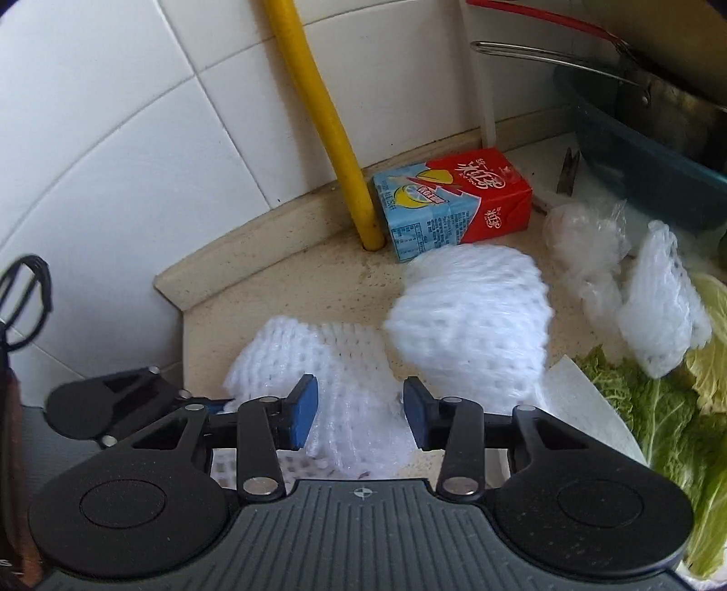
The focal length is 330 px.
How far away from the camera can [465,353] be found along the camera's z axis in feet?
0.39

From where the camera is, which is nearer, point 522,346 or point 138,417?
point 522,346

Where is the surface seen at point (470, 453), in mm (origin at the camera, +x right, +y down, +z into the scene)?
(24, 32, 66)

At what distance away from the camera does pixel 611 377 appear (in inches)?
5.68

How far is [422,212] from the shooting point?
0.701 feet

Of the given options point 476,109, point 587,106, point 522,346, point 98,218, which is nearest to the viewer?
point 522,346

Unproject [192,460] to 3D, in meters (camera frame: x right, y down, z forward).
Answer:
(-0.037, 0.034, 0.062)

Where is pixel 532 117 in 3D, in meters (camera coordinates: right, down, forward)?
(0.159, -0.177, 0.254)

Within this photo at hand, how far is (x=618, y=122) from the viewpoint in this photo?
0.475ft

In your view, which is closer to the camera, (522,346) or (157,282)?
(522,346)

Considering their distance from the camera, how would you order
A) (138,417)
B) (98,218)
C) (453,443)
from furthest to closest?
(98,218)
(138,417)
(453,443)

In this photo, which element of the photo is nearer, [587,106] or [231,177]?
[587,106]

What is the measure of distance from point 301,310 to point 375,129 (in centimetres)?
15.0

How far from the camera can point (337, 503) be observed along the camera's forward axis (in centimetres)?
5.2

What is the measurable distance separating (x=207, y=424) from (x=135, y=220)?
220 millimetres

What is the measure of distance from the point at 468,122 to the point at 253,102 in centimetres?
17.8

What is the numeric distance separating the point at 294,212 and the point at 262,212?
0.03 meters

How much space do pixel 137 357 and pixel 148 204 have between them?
7.93 inches

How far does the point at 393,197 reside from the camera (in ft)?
0.75

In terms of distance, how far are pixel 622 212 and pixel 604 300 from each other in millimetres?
58

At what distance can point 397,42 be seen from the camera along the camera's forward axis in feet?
0.61

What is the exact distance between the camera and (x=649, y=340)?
13.2cm

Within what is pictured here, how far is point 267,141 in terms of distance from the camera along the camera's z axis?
0.715ft
